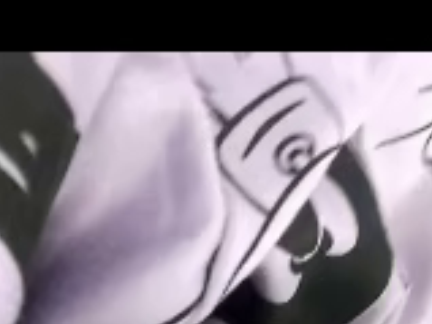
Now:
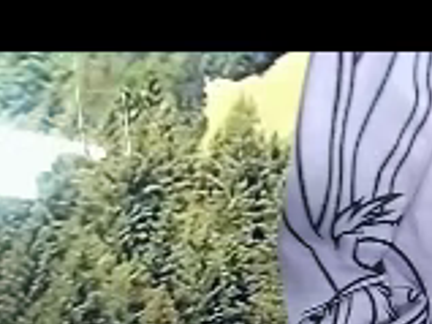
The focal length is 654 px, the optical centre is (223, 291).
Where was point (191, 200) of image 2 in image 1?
out of view
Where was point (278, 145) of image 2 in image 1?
out of view
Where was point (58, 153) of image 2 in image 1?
out of view
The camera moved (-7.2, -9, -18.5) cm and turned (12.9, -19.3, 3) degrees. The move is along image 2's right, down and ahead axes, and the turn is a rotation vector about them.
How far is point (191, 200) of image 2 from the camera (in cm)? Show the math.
Same point in image 1: out of view, so can't triangulate
Estimated depth ≈ 28.2 cm
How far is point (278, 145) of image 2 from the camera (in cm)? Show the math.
Same point in image 1: out of view, so can't triangulate
Estimated depth ≈ 28.1 cm
